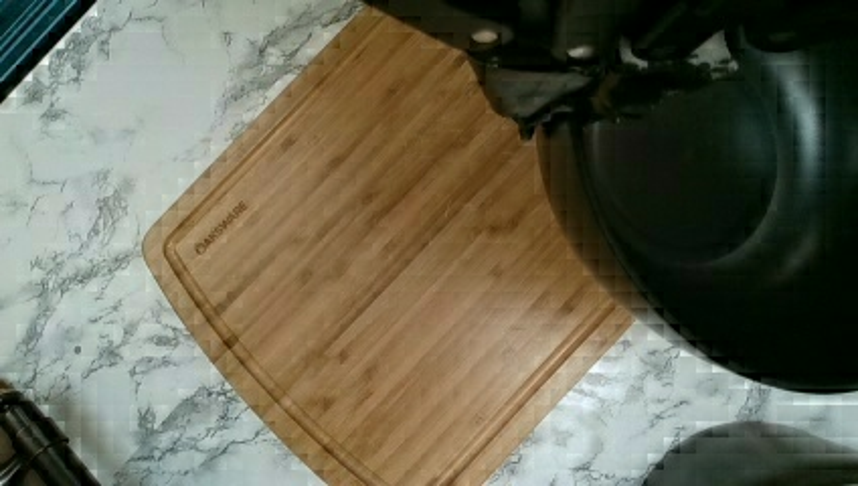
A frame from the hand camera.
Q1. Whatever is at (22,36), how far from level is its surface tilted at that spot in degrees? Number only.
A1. 6

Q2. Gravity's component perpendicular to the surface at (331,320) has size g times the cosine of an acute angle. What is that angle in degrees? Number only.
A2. 2

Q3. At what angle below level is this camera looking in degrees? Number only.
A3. 79

